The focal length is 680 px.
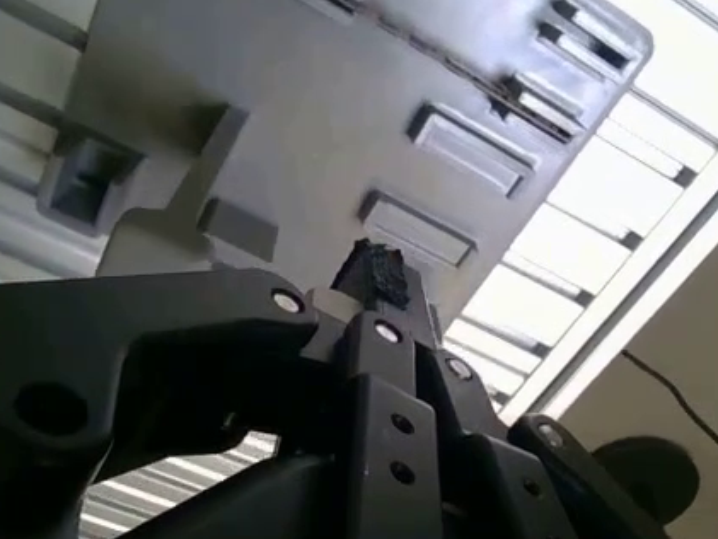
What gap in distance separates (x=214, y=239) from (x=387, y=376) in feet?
0.680

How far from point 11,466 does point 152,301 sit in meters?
0.033

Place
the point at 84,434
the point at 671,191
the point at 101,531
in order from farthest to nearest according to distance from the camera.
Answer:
1. the point at 101,531
2. the point at 671,191
3. the point at 84,434

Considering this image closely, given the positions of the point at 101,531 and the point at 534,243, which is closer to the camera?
the point at 534,243

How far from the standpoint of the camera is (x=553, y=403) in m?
0.400

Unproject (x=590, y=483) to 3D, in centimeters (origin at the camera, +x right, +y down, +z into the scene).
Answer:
(3.6, 3.4, 10.3)

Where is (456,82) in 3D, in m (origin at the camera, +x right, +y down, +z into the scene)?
(0.043, -0.082, 0.303)

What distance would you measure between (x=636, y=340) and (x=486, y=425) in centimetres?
139.2

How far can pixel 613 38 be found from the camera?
0.274m

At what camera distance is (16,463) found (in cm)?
6.3

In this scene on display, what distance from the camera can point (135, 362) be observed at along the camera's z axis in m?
0.085

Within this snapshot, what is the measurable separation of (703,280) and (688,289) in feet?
0.106

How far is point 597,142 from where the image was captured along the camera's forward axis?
1.067 ft

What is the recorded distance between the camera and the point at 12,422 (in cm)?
6.4

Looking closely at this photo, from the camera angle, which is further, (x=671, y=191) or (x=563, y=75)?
(x=671, y=191)

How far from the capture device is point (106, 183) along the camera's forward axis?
0.310 metres

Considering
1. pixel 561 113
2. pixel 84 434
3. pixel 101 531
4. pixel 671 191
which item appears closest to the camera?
pixel 84 434

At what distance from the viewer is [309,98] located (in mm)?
306

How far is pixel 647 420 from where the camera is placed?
1.497 m

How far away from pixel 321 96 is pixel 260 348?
224 millimetres

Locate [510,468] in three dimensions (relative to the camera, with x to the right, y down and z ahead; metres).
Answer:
(0.021, 0.028, 0.092)

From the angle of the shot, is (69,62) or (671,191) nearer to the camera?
(69,62)
